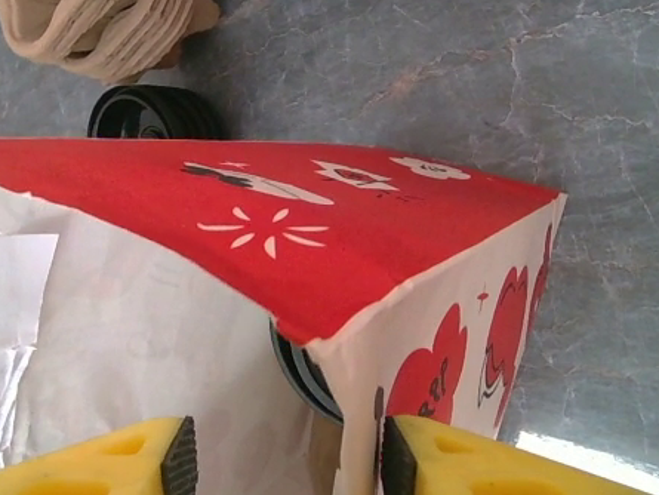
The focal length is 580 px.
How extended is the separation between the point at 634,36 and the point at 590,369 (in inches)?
6.42

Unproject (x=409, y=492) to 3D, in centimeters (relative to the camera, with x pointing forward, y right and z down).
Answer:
(8.0, 1.1, 3.3)

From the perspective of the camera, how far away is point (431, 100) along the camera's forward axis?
32.4 cm

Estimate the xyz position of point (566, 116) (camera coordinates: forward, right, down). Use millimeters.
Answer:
(294, 117, -65)

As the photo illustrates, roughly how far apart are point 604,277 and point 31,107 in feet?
1.534

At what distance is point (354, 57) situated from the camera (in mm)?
343

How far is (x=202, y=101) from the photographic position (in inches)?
14.52

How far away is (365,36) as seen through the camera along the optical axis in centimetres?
33.8

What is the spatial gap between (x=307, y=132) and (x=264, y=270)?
0.288 m

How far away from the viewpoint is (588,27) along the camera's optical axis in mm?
284

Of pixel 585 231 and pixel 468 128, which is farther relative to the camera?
pixel 468 128

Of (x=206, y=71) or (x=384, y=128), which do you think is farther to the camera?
(x=206, y=71)

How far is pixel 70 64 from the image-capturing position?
33.3 cm

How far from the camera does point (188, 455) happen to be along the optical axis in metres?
0.091

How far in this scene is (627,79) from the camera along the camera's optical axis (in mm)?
279

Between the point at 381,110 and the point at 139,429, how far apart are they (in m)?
0.283

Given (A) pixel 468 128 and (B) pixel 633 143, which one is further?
(A) pixel 468 128

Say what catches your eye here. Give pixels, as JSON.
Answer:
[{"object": "lid", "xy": [305, 381]}]
